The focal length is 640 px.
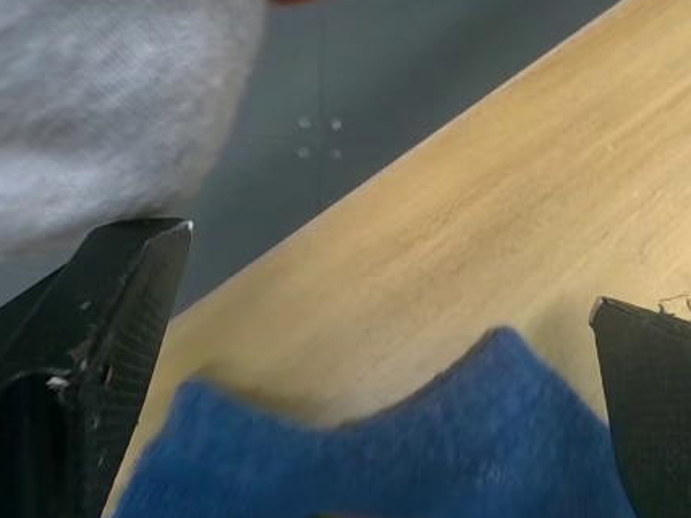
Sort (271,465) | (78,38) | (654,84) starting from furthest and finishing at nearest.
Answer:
(654,84), (271,465), (78,38)

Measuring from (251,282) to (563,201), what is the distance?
8.1 centimetres

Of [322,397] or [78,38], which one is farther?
[322,397]

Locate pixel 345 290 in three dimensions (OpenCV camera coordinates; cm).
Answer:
(0.0, 0.8, 15.3)

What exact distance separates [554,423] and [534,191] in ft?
0.210

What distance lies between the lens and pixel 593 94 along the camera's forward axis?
0.172 metres

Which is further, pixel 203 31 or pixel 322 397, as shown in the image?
pixel 322 397

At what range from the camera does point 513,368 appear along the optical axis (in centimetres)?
12.8

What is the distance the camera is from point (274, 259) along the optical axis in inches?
6.21

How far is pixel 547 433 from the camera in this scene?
4.73 inches

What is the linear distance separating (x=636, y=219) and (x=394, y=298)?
0.212 ft

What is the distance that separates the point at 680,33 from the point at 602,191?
6.0 cm

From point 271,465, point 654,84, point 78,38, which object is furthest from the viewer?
point 654,84

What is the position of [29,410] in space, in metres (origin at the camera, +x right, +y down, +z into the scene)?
(-0.031, 0.015, 0.062)

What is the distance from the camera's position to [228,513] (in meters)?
0.111

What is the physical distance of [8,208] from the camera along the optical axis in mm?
78

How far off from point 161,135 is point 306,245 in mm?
82

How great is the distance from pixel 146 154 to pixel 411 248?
3.48 inches

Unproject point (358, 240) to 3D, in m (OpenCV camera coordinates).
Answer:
(0.003, -0.005, 0.159)

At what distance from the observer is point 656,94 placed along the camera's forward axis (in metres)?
0.172

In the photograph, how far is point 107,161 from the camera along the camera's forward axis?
0.079 metres

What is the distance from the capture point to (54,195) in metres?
0.079

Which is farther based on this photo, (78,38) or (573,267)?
(573,267)
